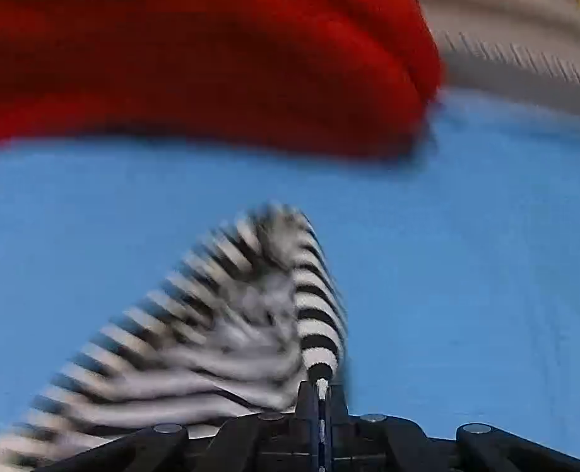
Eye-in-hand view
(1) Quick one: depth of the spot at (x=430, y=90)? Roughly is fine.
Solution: Approximately 0.42 meters.
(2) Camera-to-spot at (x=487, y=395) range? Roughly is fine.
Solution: It's 0.24 meters away.
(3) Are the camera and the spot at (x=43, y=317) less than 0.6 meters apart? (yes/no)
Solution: yes
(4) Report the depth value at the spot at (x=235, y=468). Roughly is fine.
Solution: Roughly 0.07 meters.
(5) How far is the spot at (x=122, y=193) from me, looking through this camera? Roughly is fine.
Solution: Roughly 0.38 meters.
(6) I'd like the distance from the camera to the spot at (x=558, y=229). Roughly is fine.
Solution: Estimated at 0.36 meters.
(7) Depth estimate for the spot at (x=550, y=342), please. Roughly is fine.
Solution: It's roughly 0.27 meters from the lens.
